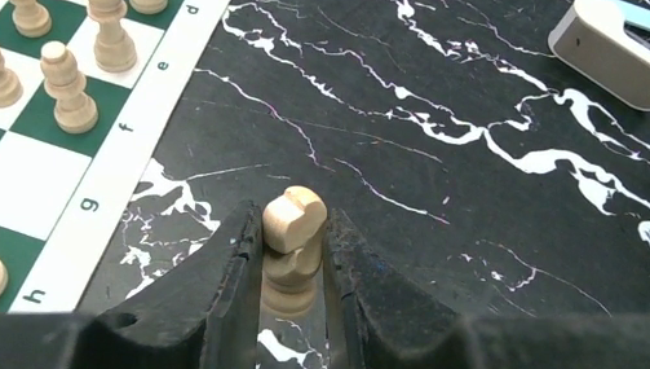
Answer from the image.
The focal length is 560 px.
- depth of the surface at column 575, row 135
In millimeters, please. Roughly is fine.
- 272 millimetres
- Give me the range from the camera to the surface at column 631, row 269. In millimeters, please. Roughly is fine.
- 241 millimetres
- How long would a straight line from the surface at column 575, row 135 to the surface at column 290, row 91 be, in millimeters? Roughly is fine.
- 139 millimetres
